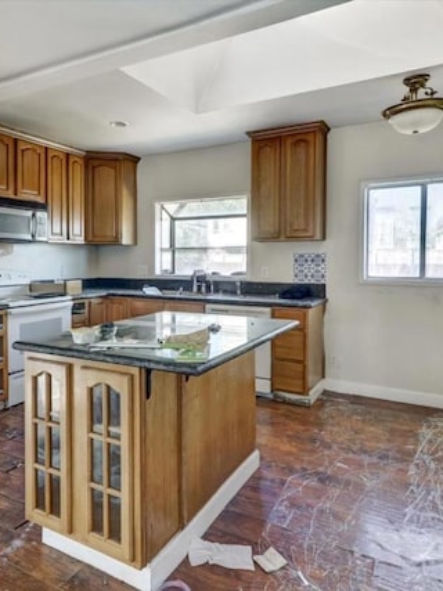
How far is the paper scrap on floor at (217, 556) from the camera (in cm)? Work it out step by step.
Opposite edges: (187, 552), (253, 557)
Actual size ≈ 28.2 cm
Size in the image = √((253 - 187)² + (557 - 552)²) = 66 px
Focal length ≈ 450 px
Depth = focal length × actual size / size in the image = 450 × 28.2 / 66 = 192.3 cm
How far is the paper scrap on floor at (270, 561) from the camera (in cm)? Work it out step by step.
Opposite edges: (253, 557), (287, 562)
Actual size ≈ 14.5 cm
Size in the image = √((287 - 253)² + (562 - 557)²) = 34 px
Depth = focal length × actual size / size in the image = 450 × 14.5 / 34 = 191.9 cm
